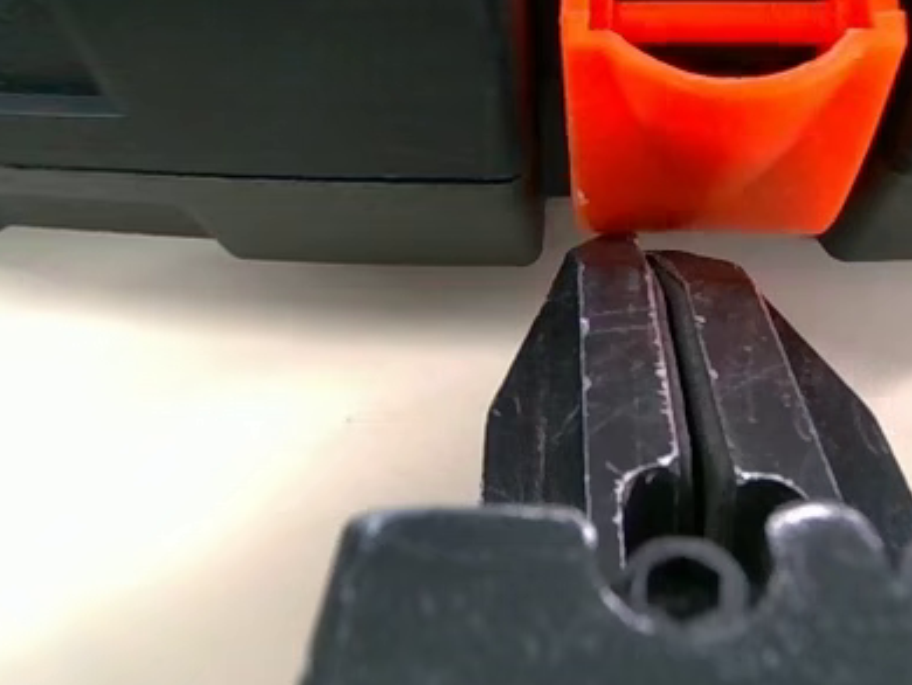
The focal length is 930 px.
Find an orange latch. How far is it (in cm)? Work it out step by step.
Position in the image: (730, 120)
Edge pixels: (564, 91), (892, 91)
Apparent size = 892 − 564 = 328 px
Real size ≈ 2.5 cm
Distance = focal length × real size ÷ apparent size = 930 × 2.5 ÷ 328 = 7.1 cm
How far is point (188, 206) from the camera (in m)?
0.093
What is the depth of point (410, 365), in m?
0.107
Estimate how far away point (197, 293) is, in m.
0.114
